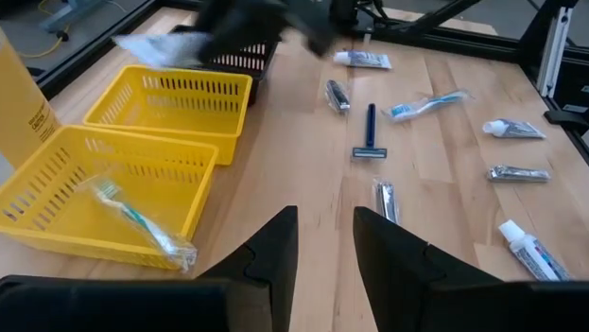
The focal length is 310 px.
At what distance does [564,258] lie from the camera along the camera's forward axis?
11.98 inches

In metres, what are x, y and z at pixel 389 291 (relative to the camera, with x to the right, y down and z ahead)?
(0.023, 0.031, 0.074)

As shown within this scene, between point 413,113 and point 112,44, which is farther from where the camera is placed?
point 112,44

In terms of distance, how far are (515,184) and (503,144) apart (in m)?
0.077

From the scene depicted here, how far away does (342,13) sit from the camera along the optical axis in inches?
22.94

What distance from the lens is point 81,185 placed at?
11.94 inches

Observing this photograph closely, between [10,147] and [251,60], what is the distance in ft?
1.031

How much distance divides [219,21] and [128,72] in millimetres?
162

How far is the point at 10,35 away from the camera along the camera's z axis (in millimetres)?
2086

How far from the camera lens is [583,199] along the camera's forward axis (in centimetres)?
36.4

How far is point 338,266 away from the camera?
279 mm

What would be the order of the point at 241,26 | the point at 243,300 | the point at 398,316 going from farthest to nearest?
the point at 241,26 → the point at 398,316 → the point at 243,300

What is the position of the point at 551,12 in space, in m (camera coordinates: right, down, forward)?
(0.449, -0.267, 0.524)

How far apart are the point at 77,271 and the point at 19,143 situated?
0.117 m

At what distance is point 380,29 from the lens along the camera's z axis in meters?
0.595

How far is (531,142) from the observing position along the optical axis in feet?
1.411

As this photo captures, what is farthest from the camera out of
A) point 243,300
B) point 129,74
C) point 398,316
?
point 129,74

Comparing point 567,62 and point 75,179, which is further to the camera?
point 567,62

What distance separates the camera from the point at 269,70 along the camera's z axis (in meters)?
0.494

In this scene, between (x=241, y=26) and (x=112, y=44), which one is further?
(x=112, y=44)

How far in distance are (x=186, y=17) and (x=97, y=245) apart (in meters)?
0.522

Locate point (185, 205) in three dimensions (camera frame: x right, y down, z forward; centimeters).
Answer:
(-10.8, 4.0, 30.5)

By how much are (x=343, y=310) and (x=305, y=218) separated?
94mm
